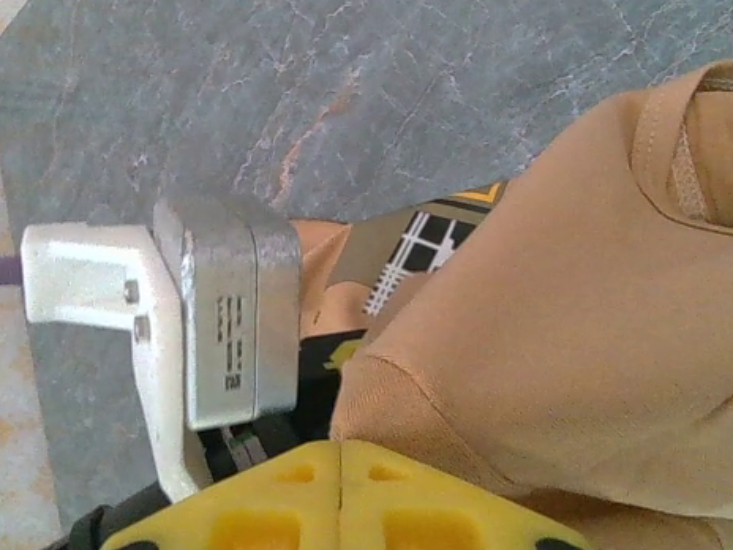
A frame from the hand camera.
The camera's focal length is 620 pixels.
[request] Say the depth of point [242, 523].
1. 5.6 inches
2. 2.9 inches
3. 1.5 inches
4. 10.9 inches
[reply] 2.
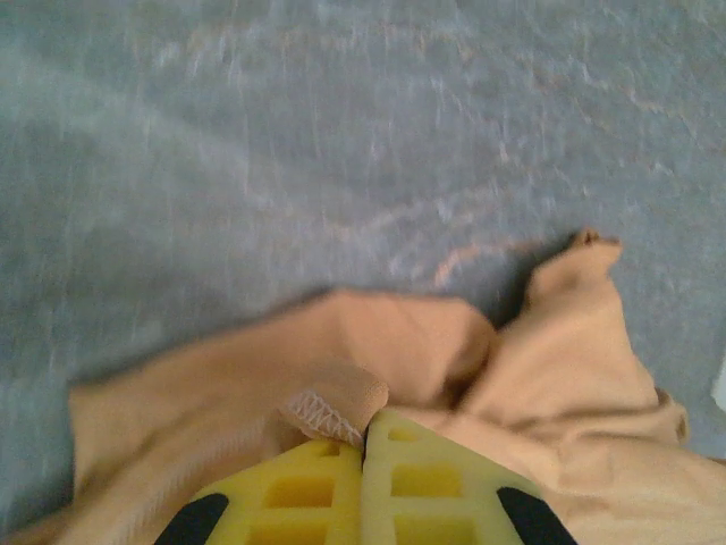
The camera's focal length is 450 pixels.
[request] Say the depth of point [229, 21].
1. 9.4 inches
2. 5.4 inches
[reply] 2.
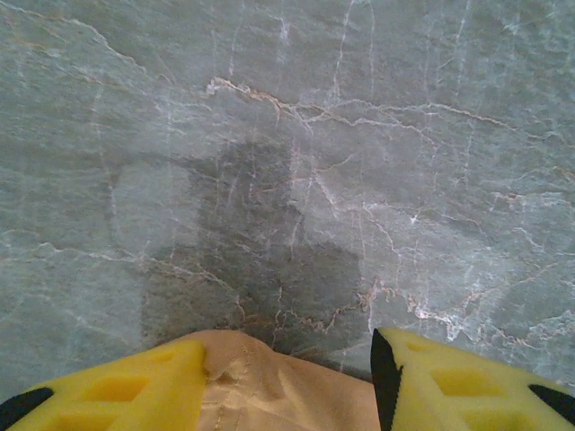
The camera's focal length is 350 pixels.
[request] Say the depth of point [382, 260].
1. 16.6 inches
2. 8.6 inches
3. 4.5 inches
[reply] 3.
